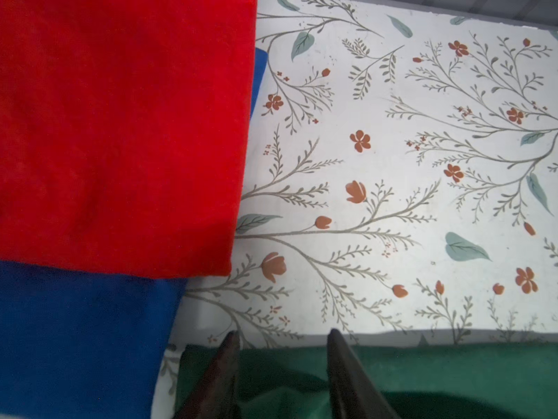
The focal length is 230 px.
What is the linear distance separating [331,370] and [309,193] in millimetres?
98

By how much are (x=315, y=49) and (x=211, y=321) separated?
0.207 meters

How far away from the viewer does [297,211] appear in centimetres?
15.5

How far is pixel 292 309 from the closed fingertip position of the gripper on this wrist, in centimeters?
4.4

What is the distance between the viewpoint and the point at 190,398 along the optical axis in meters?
0.063

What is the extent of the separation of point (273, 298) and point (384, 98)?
0.168 meters

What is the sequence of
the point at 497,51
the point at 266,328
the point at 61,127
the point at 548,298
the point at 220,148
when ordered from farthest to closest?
the point at 497,51
the point at 548,298
the point at 266,328
the point at 220,148
the point at 61,127

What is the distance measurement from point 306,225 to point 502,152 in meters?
0.173

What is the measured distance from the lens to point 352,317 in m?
0.139

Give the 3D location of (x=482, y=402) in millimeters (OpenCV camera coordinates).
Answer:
(113, 100, 129)

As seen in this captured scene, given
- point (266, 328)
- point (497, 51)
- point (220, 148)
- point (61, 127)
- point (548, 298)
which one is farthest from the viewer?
point (497, 51)

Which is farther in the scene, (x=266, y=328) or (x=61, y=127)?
(x=266, y=328)

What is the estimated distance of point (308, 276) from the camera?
0.470ft

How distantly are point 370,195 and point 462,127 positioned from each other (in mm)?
104

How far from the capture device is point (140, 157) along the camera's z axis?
0.091 metres

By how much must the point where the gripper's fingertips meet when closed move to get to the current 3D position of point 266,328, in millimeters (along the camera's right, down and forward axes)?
(-8, 11, 39)

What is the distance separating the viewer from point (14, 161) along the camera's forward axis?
0.074m

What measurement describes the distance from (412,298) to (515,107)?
0.191 metres

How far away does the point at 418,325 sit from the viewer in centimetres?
14.1

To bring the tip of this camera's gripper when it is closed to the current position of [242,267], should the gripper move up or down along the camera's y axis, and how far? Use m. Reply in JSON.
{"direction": "up", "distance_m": 0.019}

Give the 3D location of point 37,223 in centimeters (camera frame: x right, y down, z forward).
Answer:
(-8.1, 0.5, 8.0)

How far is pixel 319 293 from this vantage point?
14.1 cm

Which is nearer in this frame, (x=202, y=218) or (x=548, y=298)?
(x=202, y=218)

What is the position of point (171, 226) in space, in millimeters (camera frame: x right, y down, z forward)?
(-45, 7, 98)

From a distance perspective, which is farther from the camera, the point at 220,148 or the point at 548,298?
the point at 548,298

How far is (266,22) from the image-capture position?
201mm

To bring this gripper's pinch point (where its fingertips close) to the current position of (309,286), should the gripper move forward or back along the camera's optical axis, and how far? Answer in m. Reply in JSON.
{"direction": "forward", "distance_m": 0.048}
